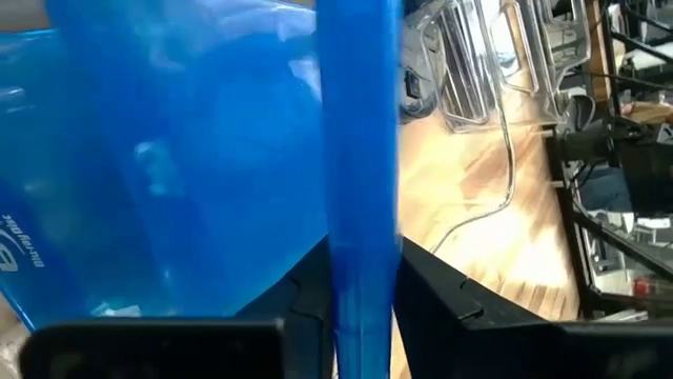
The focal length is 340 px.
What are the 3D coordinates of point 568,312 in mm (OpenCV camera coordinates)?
(489, 255, 717)

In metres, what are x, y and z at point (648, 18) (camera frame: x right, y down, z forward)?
(2.125, -1.193, 2.318)

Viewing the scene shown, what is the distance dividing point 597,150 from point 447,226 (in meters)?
0.452

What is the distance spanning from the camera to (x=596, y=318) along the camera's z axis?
75.7cm

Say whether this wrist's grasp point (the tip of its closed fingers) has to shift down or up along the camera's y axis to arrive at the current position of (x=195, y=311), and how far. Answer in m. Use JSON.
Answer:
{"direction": "down", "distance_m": 0.041}

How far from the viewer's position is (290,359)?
0.035 metres

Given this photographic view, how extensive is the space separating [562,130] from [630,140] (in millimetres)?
117

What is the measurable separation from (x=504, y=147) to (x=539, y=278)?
255mm

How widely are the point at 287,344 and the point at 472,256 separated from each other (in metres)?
0.418

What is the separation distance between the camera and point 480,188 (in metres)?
0.440

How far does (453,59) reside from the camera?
371mm

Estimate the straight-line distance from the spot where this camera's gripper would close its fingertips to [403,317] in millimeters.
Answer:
27

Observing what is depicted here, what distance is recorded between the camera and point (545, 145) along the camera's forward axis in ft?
2.190

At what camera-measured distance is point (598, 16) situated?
1347mm

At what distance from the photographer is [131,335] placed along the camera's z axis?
34 mm

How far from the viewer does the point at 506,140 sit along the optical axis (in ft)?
1.693

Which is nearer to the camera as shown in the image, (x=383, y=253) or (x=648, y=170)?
(x=383, y=253)

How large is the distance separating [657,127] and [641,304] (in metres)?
0.395

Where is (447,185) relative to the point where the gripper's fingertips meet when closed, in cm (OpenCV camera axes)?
(11.2, -2.6, 27.3)

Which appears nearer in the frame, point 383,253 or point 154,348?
point 154,348

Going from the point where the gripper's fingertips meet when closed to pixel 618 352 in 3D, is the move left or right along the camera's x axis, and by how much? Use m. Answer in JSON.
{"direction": "right", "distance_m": 0.019}

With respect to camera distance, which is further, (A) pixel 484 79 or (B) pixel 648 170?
(B) pixel 648 170

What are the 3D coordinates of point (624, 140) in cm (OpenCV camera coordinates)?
(49.5, -9.0, 58.4)

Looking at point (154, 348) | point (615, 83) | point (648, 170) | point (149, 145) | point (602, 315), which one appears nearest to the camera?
point (154, 348)

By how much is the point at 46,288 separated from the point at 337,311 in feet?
0.409

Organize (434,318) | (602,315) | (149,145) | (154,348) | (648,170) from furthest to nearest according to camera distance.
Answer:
(602,315) → (648,170) → (149,145) → (434,318) → (154,348)

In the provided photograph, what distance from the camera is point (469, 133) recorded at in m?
0.431
